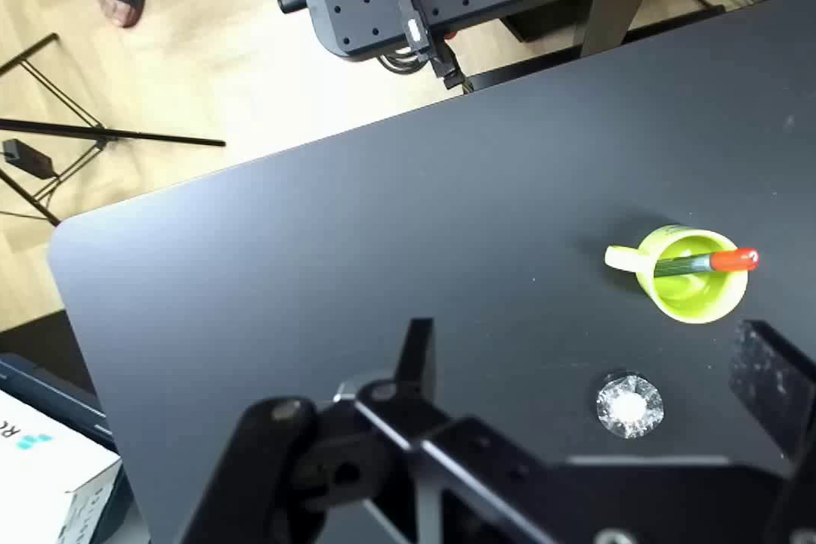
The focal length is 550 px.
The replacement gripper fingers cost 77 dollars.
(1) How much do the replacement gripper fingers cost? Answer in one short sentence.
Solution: They cost 77 dollars.
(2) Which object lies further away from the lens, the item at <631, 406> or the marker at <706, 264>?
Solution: the item at <631, 406>
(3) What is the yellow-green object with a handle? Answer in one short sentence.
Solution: It is a small cup.
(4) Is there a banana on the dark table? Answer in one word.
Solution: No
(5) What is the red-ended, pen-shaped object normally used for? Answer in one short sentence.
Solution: It is normally used for writing or drawing.
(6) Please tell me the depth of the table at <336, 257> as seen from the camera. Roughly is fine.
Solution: 65 cm
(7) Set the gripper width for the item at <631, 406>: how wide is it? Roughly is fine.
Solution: 7 cm
